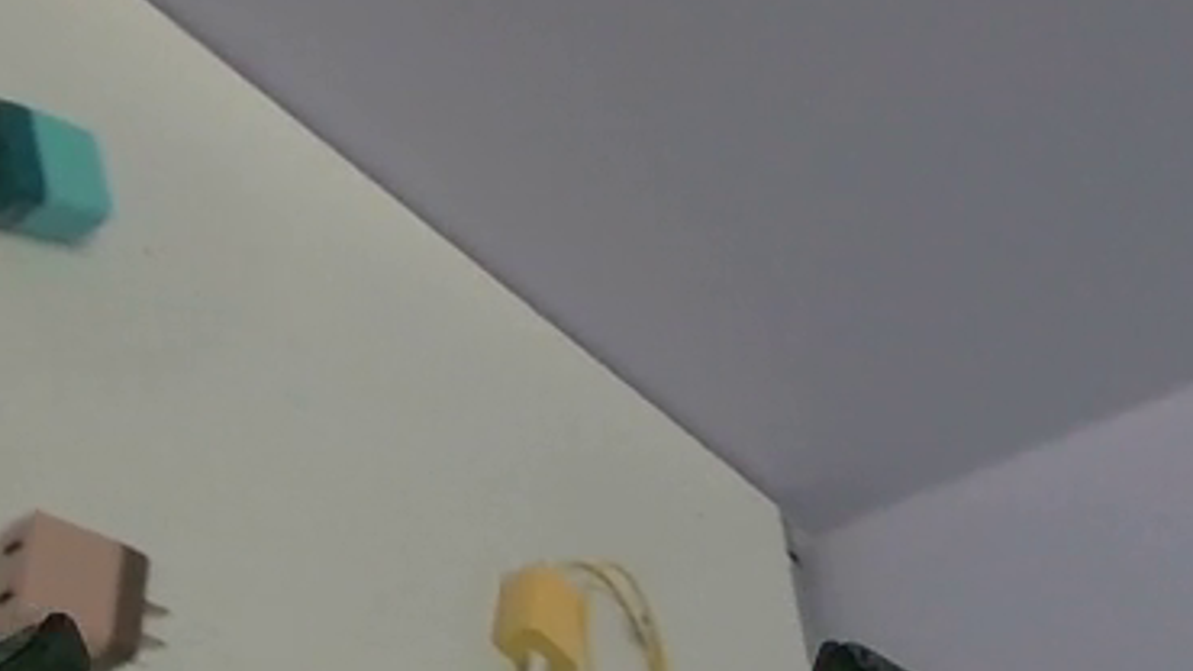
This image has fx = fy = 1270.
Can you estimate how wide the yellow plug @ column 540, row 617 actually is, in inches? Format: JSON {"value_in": 1.9}
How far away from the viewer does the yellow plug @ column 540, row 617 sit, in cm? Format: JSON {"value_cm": 62.0}
